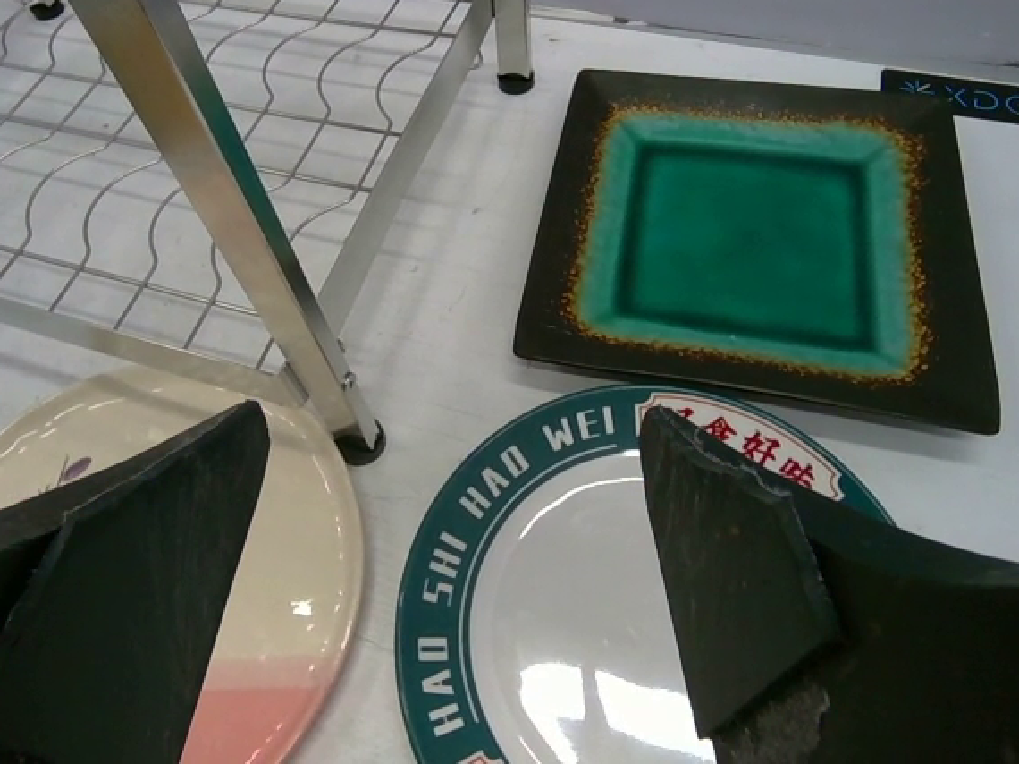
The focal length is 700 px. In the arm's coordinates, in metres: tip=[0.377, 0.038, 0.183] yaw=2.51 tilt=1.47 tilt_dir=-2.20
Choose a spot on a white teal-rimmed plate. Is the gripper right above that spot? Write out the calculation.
White teal-rimmed plate: pixel (538, 657)
Spot straight below the gripper: (497, 604)
Gap right in the picture ≈ 0.016 m
Gap up in the picture ≈ -0.020 m
Picture right, in the arm's axes = (cos(yaw), sin(yaw)) = (cos(2.51), sin(2.51)) = (-0.807, 0.590)
Picture up, in the arm's axes = (-sin(yaw), cos(yaw)) = (-0.590, -0.807)
Move = gap right × picture right + gap up × picture up = 0.016 × (-0.807, 0.590) + (-0.020) × (-0.590, -0.807) = (-0.001, 0.026) m
Target = tip + move = (0.377, 0.038) + (-0.001, 0.026) = (0.376, 0.064) m
Length of the move = √((-0.001)² + 0.026²) = 0.026 m
Lined up (within 0.02 m)? 0.026 ≥ 0.02, so no
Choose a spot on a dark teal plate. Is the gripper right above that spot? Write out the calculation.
Dark teal plate: pixel (764, 237)
Spot straight below the gripper: (497, 604)
Gap right in the picture ≈ 0.140 m
Gap up in the picture ≈ 0.176 m
Picture right, in the arm's axes = (cos(yaw), sin(yaw)) = (cos(2.51), sin(2.51)) = (-0.807, 0.590)
Picture up, in the arm's axes = (-sin(yaw), cos(yaw)) = (-0.590, -0.807)
Move = gap right × picture right + gap up × picture up = 0.140 × (-0.807, 0.590) + 0.176 × (-0.590, -0.807) = (-0.217, -0.059) m
Target = tip + move = (0.377, 0.038) + (-0.217, -0.059) = (0.160, -0.021) m
Length of the move = √((-0.217)² + (-0.059)²) = 0.225 m
Lined up (within 0.02 m)? 0.225 ≥ 0.02, so no
